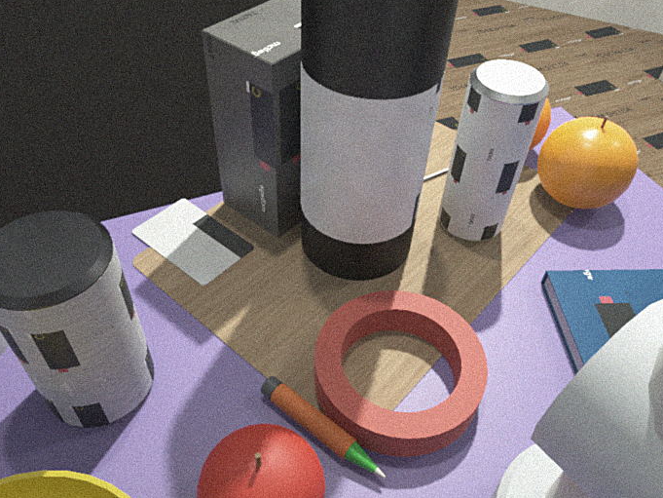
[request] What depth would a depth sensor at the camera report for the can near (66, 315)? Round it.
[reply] The can near (66, 315) sits 28 centimeters from the camera.
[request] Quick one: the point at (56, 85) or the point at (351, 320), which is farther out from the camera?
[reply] Of the point at (351, 320) and the point at (56, 85), the more remote from the camera is the point at (56, 85).
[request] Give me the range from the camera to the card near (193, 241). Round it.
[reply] From where the picture was taken, the card near (193, 241) is about 46 centimeters away.
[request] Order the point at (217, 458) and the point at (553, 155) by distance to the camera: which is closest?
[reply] When the point at (217, 458) and the point at (553, 155) are compared by distance to the camera, the closer is the point at (217, 458).
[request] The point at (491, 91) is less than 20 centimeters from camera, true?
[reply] Nope.
